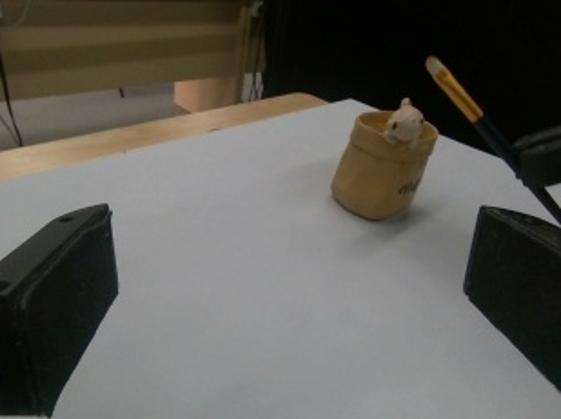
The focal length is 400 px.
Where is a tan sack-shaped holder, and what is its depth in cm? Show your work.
Location: (376, 178)
Endpoints: (346, 150), (420, 179)
Apparent size = sqrt((420 - 346)^2 + (179 - 150)^2) = 79 px
Physical size: about 7.0 cm
Distance from the camera = focal length * physical size / apparent size = 400 * 7.0 / 79 = 35.4 cm
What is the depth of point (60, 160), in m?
0.415
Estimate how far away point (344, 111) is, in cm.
58.9
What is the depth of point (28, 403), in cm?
6.5
